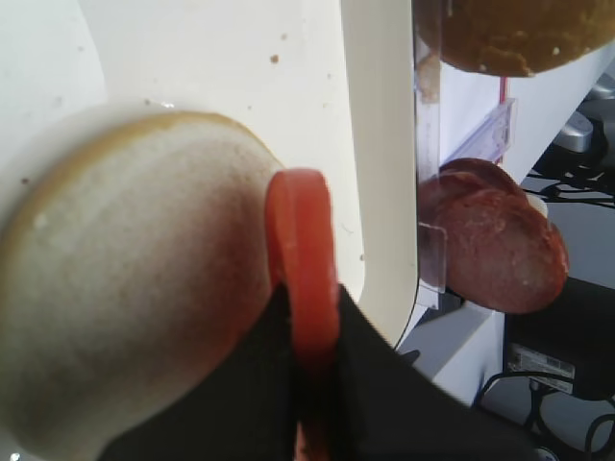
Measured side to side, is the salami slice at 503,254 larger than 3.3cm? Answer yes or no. Yes.
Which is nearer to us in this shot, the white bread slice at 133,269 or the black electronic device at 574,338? white bread slice
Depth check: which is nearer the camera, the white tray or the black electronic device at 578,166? white tray
